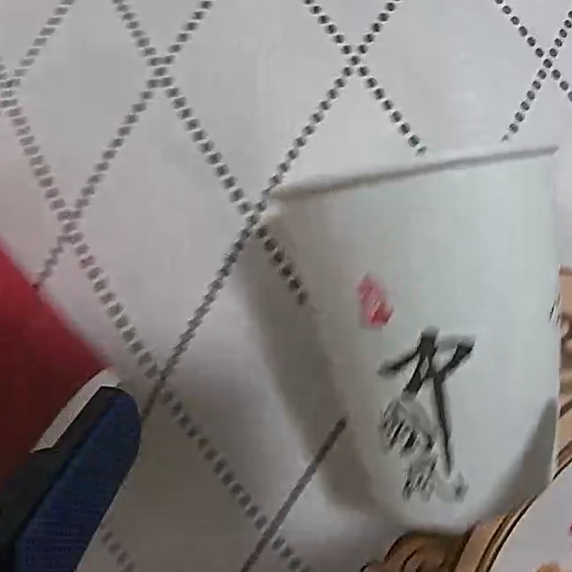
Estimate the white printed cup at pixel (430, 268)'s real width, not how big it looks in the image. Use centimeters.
5.4
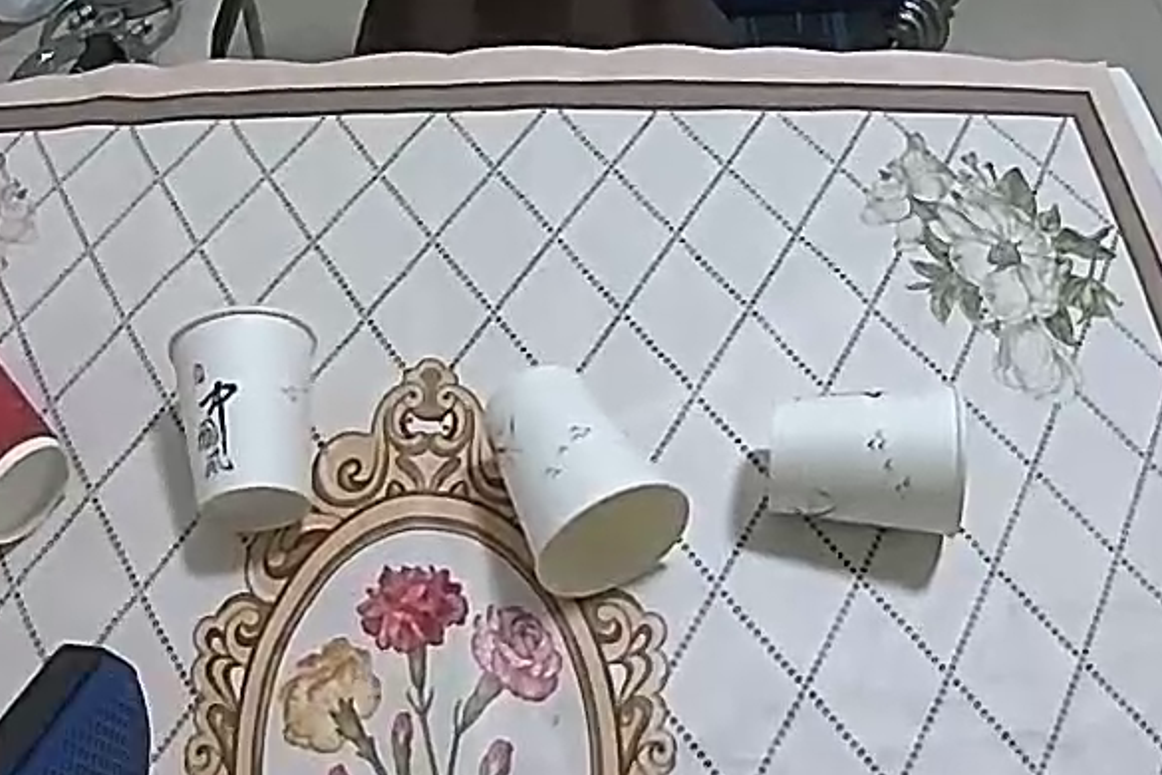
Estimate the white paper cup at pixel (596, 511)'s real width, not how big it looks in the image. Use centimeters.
6.0
